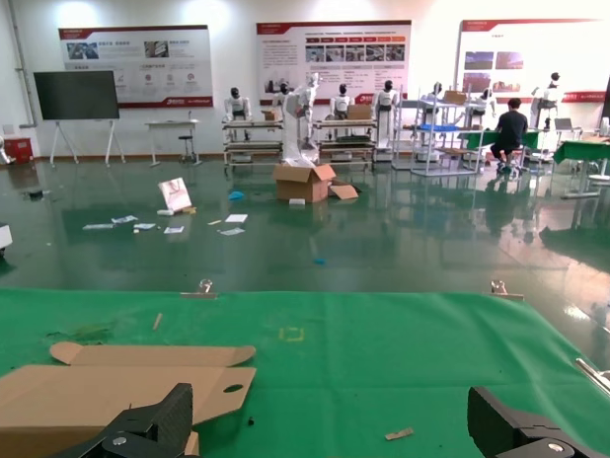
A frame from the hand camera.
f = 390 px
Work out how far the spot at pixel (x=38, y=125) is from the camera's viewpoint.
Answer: 6.52 m
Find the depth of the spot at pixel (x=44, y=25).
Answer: 6.19 m
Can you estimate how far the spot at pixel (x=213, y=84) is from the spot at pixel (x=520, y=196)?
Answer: 5.18 m
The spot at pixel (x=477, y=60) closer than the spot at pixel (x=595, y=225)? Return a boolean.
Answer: false
